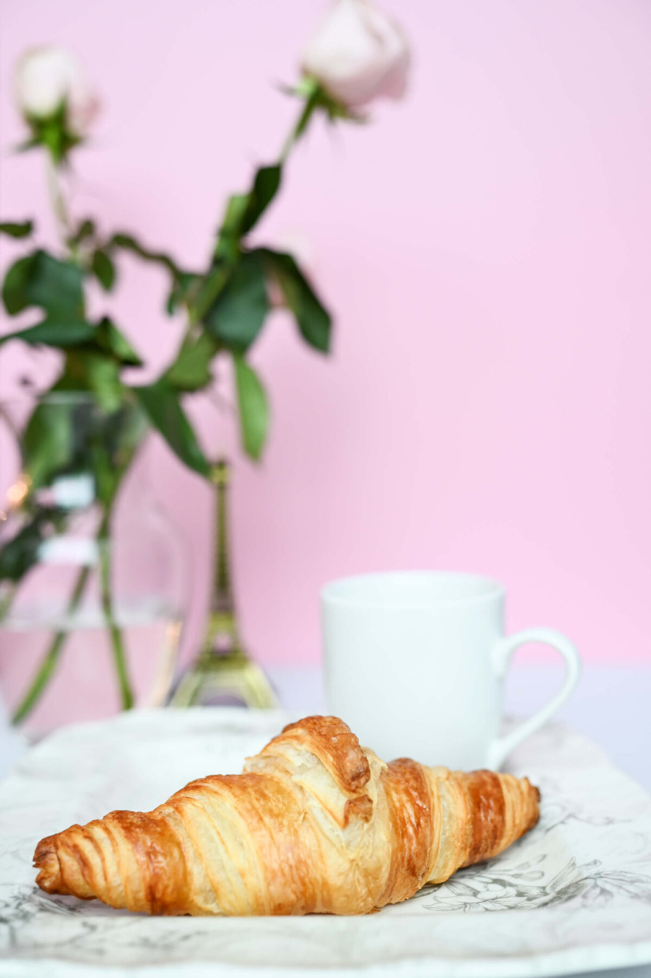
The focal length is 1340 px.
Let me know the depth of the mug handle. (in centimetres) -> about 54.7 cm
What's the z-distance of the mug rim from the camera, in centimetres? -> about 58.1 cm
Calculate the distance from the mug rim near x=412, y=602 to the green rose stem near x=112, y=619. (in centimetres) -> about 17.5 cm
